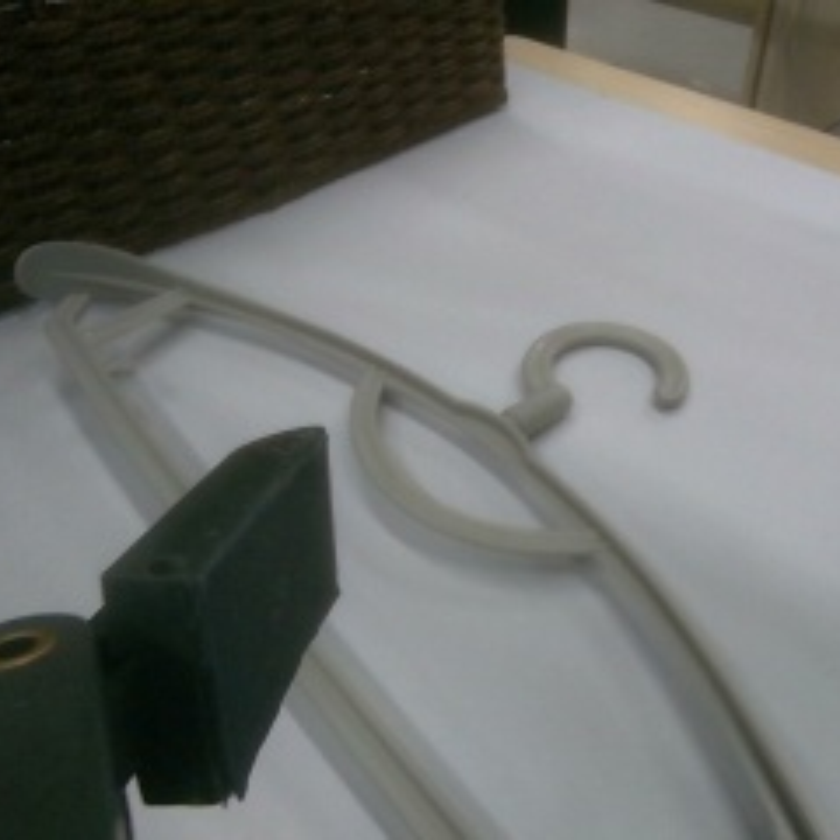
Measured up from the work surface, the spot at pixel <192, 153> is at 4.0 cm.
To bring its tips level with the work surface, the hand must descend 11.4 cm.
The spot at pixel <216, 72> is 7.1 cm above the work surface.
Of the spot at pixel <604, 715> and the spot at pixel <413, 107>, the spot at pixel <413, 107> is higher.
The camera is 19.6 cm above the work surface.
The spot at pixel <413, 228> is 0.0 cm above the work surface.
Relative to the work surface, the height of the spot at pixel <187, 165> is 3.6 cm.
